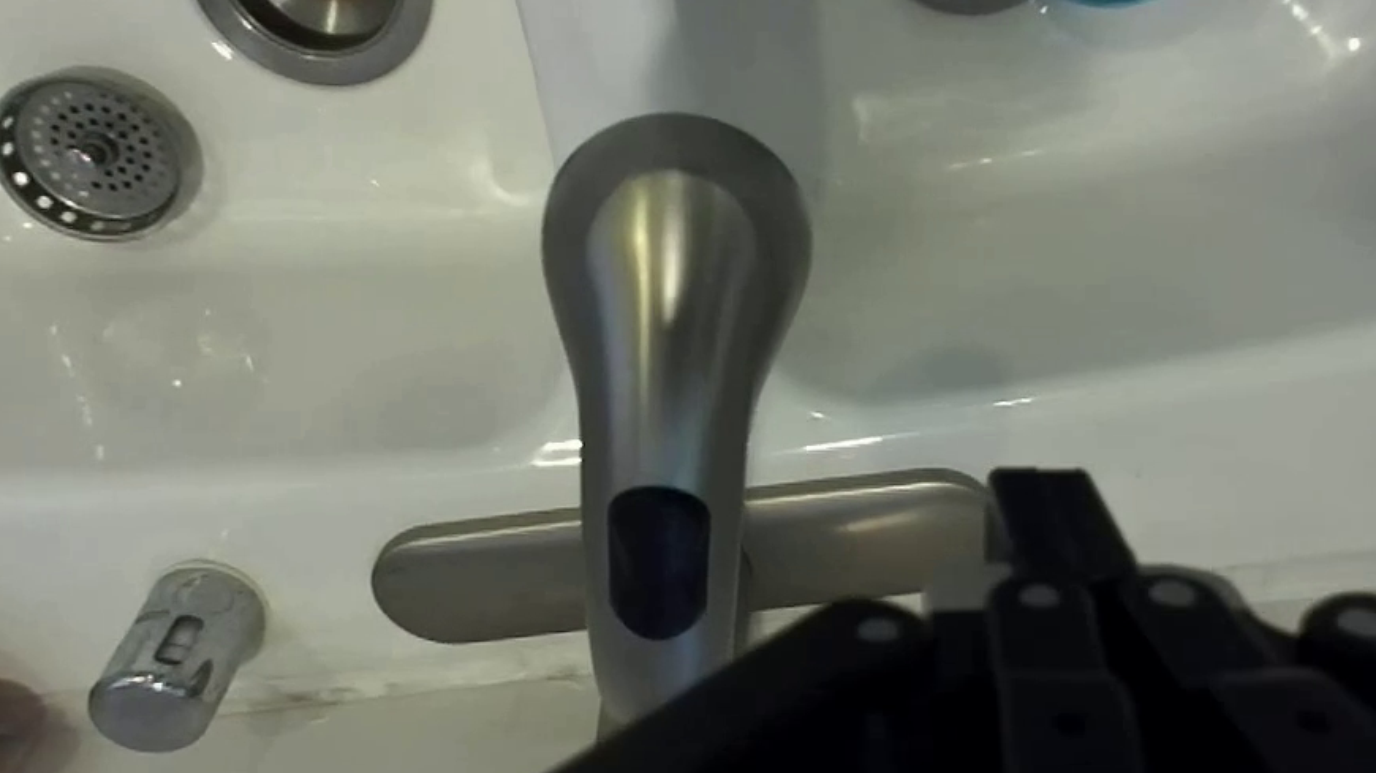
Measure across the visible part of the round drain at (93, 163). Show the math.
True span ~ 8.1 cm
Edge pixels: (93, 71), (93, 237)
Span in the image = 237 - 71 = 166 px
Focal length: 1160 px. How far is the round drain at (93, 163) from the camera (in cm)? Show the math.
Depth = focal length * true span / span in the image = 1160 * 8.1 / 166 = 56.6 cm
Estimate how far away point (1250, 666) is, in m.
0.113
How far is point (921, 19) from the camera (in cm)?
58.3
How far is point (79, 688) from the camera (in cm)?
51.1
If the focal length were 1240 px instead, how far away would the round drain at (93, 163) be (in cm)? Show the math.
Depth = focal length * true span / span in the image = 1240 * 8.1 / 166 = 60.5 cm
